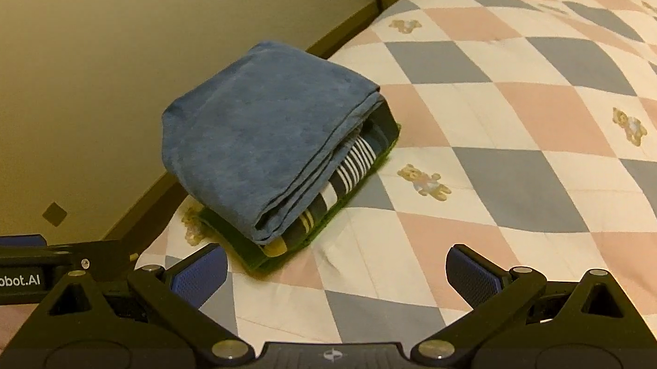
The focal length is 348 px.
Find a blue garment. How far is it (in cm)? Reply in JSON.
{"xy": [263, 129], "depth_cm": 42.1}
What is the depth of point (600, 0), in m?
0.612
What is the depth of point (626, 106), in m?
0.443
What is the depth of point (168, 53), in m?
1.151
